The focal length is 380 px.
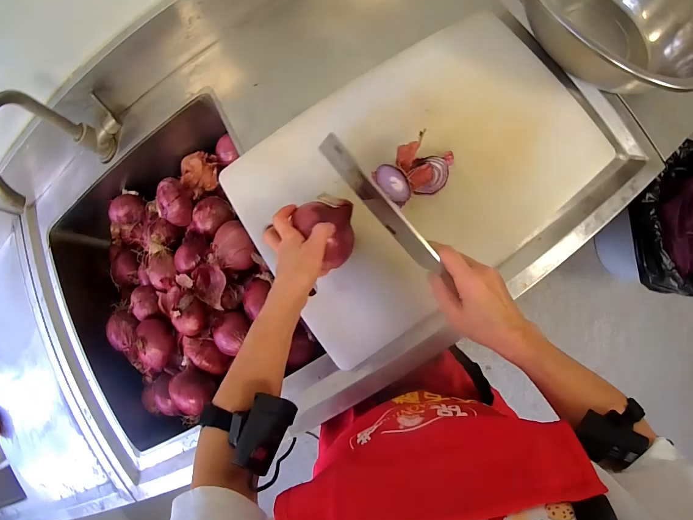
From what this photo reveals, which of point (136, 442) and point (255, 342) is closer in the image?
point (255, 342)

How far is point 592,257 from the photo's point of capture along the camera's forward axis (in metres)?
1.273

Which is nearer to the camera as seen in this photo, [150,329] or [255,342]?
[255,342]

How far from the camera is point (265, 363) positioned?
0.362m

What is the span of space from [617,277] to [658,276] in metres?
0.493

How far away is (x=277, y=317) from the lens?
0.375 m

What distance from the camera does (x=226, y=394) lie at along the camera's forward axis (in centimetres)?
34.0

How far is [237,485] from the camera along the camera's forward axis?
28.9cm

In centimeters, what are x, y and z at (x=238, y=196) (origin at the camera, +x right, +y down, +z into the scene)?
(-16.7, -9.3, 55.2)

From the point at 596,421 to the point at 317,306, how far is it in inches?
15.14

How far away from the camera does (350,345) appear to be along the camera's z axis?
1.707ft

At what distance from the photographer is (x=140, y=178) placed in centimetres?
74.0

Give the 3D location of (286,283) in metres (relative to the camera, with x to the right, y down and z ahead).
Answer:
(-0.063, 0.026, 0.394)

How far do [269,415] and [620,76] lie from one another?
62.6 centimetres

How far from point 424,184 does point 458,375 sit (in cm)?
32.3

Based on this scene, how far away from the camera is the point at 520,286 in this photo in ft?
1.653

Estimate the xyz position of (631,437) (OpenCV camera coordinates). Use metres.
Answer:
(0.258, 0.185, 0.252)

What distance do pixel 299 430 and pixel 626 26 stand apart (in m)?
0.978

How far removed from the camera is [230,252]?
2.096ft

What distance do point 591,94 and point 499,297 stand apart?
45.5 centimetres
